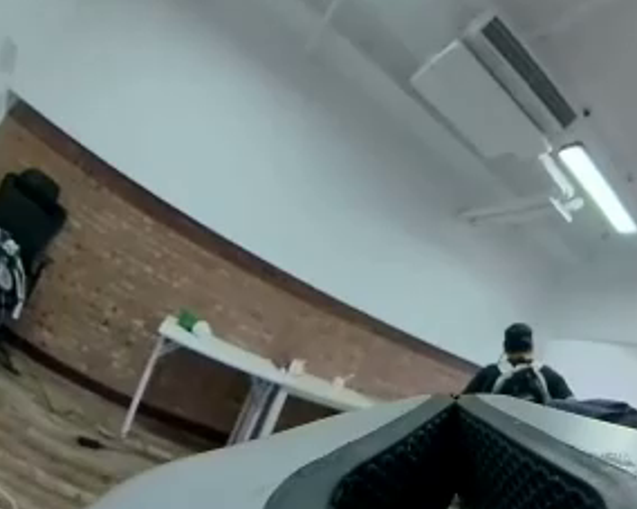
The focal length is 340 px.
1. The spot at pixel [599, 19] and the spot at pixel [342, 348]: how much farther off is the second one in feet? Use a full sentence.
The distance from the camera to the spot at pixel [342, 348] exceeds that to the spot at pixel [599, 19] by 5.7 ft.
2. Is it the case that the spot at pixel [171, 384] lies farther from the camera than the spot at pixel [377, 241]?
no
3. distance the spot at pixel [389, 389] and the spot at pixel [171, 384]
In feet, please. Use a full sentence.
The estimated distance from the spot at pixel [171, 384] to the spot at pixel [389, 389] is 6.3 ft.
